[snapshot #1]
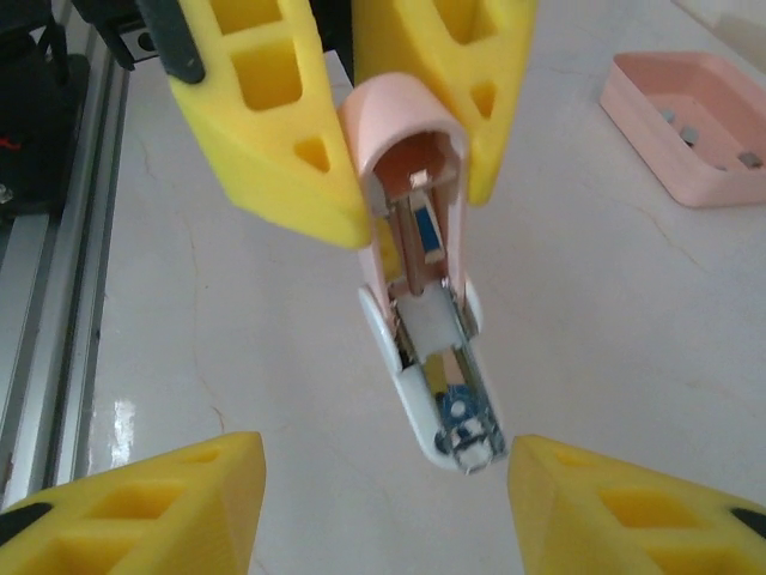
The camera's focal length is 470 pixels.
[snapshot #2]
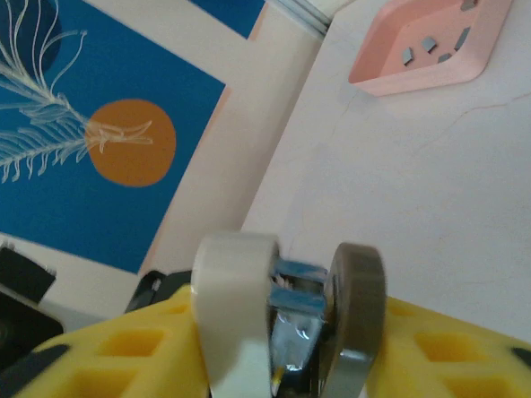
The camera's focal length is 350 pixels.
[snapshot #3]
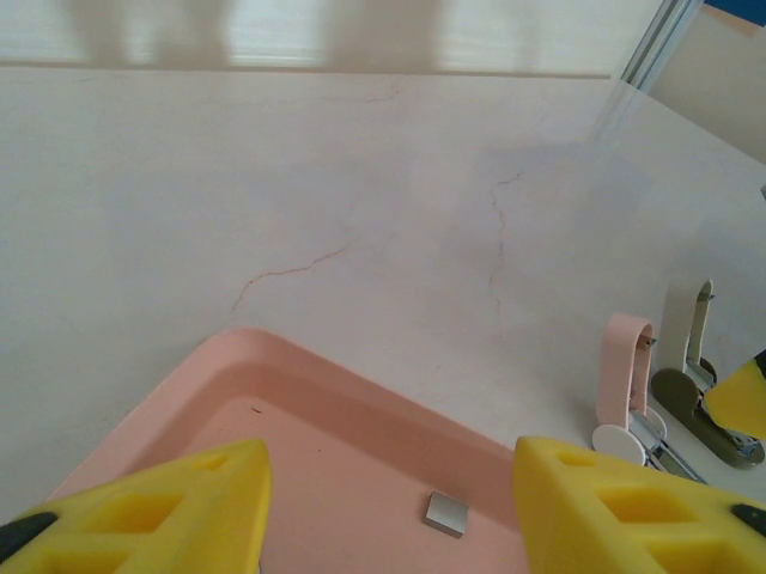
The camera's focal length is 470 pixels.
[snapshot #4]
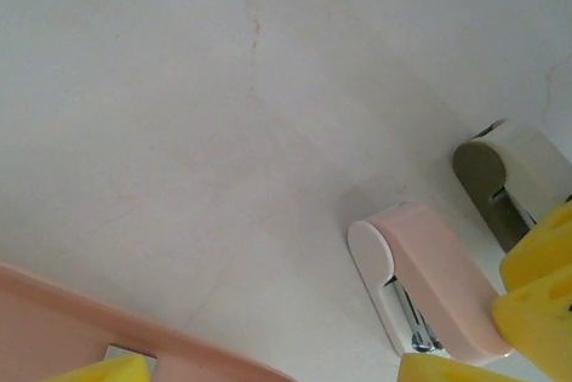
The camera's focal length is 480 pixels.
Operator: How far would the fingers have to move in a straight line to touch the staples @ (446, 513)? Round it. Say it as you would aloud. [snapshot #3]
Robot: twelve centimetres
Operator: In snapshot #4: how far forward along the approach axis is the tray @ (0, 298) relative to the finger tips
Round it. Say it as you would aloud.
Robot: six centimetres
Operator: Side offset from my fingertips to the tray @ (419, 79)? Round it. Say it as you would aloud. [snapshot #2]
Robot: fourteen centimetres to the right
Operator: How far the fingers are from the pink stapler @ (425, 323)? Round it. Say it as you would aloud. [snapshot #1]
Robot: four centimetres
